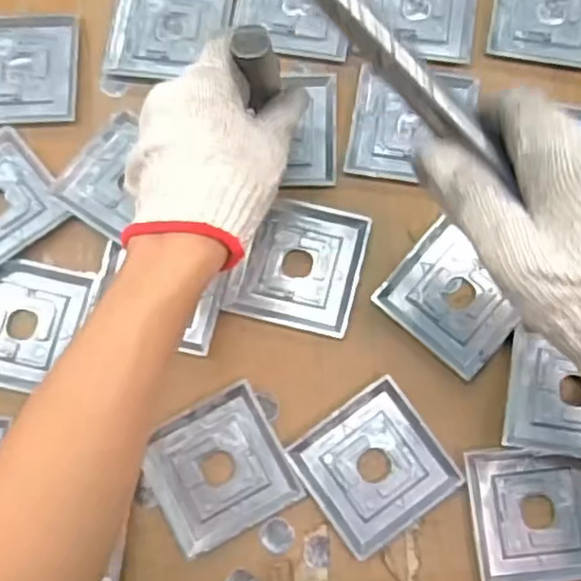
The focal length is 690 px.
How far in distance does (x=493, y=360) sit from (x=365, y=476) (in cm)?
11.8

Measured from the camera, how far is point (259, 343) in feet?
1.613

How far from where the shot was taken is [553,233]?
27.2cm

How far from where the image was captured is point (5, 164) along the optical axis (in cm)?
53.3

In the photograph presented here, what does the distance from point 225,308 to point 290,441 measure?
104 millimetres

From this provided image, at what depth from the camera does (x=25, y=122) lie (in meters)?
0.542

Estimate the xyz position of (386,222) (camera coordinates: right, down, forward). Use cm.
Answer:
(7.0, -4.8, 49.3)

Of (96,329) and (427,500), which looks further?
(427,500)

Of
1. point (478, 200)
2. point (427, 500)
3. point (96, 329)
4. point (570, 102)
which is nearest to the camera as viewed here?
point (478, 200)

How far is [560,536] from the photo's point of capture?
43.4 cm

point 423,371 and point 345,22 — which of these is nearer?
point 345,22

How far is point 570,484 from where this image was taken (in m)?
0.441

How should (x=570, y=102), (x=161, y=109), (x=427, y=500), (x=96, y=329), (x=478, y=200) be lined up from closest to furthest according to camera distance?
(x=478, y=200), (x=96, y=329), (x=161, y=109), (x=427, y=500), (x=570, y=102)

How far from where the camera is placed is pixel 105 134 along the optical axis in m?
0.537

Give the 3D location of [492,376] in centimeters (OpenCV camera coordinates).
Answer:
(14.0, 5.9, 46.2)

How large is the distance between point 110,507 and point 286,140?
0.237 metres

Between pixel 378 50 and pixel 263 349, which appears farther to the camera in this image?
pixel 263 349

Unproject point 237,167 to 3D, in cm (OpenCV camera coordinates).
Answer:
(-2.9, -7.0, 39.8)

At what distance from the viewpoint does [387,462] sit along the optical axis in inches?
18.07

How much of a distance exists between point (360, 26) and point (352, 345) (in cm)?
23.3

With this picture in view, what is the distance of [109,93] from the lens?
0.544 m

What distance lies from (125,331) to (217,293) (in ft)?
0.472

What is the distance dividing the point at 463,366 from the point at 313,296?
0.116 meters
